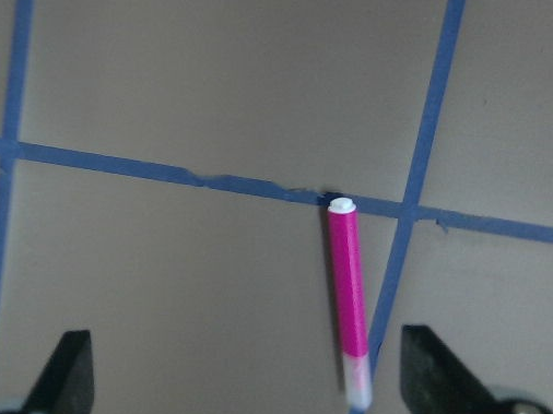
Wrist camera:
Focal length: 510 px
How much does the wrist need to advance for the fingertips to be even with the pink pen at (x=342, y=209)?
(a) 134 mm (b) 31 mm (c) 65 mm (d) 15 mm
a
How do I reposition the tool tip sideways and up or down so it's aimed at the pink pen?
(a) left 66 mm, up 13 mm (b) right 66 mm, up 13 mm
b
